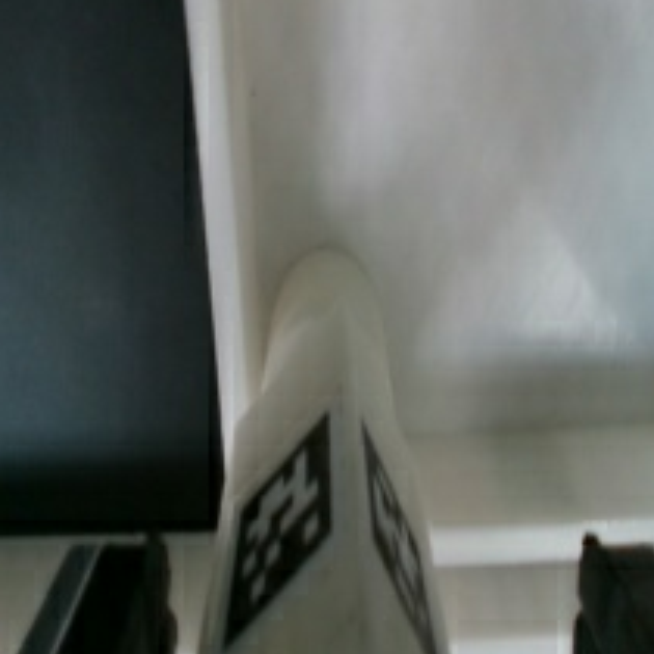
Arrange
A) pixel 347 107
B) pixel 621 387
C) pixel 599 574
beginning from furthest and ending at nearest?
pixel 621 387, pixel 347 107, pixel 599 574

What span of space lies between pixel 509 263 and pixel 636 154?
3.6 cm

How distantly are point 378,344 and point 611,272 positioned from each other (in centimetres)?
6.8

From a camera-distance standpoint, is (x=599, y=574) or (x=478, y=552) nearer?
(x=599, y=574)

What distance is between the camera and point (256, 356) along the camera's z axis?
127mm

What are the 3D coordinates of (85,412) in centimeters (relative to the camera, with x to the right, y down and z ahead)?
(-7.3, 1.5, 15.1)

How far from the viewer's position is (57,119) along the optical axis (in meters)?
0.13

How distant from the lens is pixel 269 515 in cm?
8.5

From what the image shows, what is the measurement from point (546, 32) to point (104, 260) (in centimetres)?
12.2

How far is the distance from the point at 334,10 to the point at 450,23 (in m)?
0.03

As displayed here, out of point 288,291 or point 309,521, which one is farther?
point 288,291

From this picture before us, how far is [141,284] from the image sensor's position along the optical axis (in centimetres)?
14.1

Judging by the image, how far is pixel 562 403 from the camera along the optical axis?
5.86 inches

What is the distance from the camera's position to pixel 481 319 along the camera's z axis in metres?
0.14

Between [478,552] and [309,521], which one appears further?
[478,552]

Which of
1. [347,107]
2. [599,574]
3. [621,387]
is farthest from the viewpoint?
[621,387]

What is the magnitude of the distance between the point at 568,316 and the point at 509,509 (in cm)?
3.7

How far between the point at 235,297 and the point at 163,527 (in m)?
0.07

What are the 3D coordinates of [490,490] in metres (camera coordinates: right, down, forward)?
(0.045, 0.026, 0.136)

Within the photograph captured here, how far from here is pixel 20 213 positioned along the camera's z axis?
13.6cm

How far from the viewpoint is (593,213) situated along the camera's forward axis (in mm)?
134

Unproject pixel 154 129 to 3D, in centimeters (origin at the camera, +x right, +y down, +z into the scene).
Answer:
(-4.5, -2.9, 13.0)

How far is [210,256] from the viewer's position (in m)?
0.11
